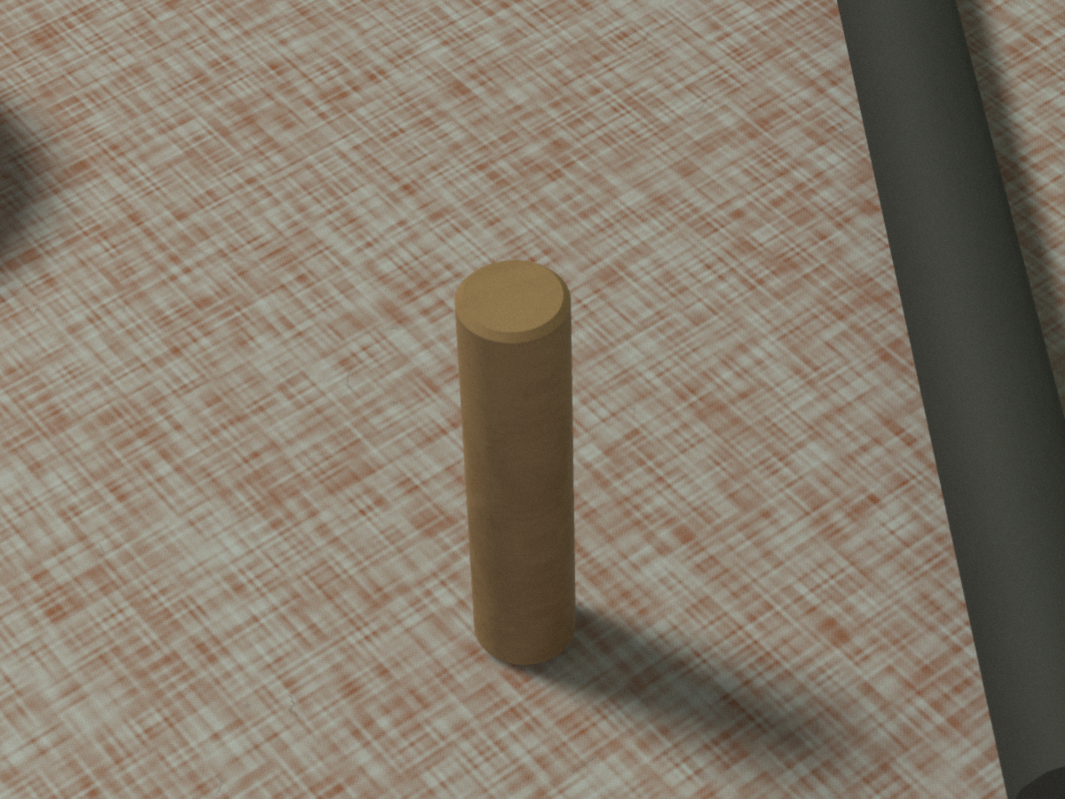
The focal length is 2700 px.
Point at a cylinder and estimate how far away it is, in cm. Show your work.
Location: (518, 457)
Edge pixels: (464, 463), (572, 461)
Size in the image = √((572 - 464)² + (463 - 461)²) = 108 px
Physical size ≈ 1.8 cm
Distance = focal length · physical size / size in the image = 2700 · 1.8 / 108 = 45.0 cm
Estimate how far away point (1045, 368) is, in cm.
49.7
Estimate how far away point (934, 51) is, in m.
0.551
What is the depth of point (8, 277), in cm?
54.8
